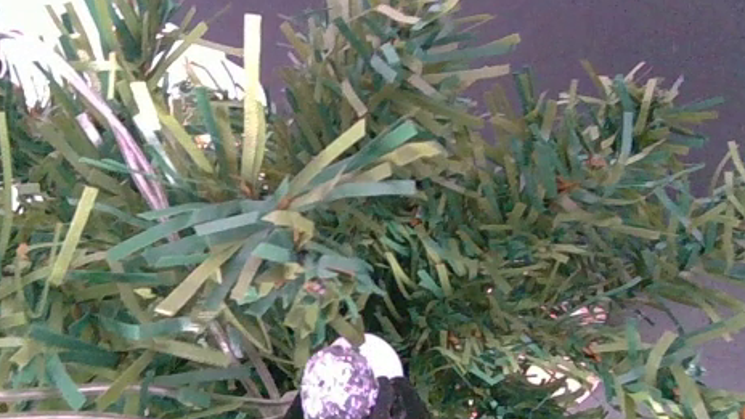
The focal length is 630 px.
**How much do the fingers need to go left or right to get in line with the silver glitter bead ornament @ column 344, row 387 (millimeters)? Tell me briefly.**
2 millimetres left, roughly.

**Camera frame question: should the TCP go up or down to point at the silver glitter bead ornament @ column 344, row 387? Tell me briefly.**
Looks like up.

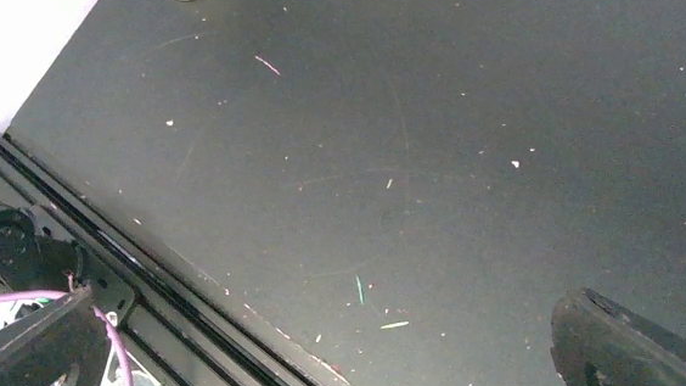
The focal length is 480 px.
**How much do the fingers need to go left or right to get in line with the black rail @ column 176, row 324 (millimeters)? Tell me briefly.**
140 millimetres left, roughly.

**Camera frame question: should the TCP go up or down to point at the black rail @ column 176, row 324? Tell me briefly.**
Looks like down.

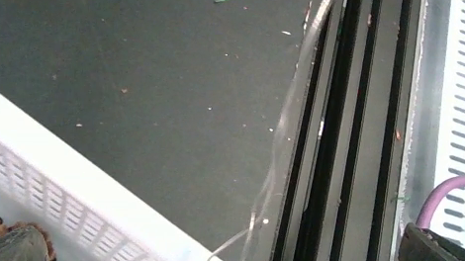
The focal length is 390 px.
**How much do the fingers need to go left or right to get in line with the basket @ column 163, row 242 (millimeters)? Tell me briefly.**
25 millimetres left, roughly.

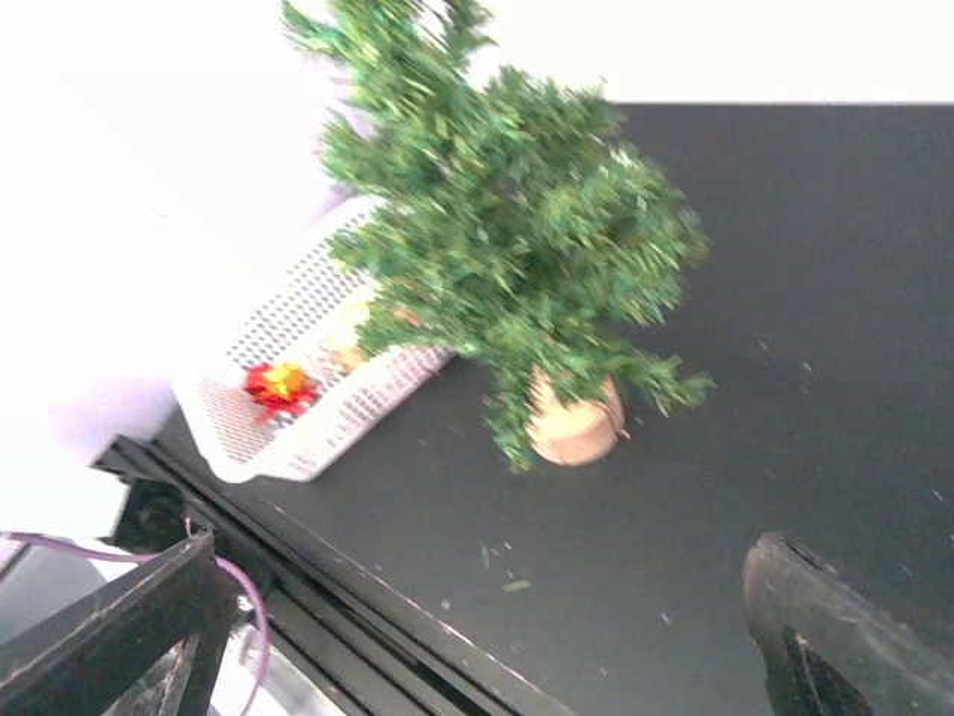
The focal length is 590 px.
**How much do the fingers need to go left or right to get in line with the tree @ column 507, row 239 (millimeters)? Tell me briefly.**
13 millimetres right, roughly.

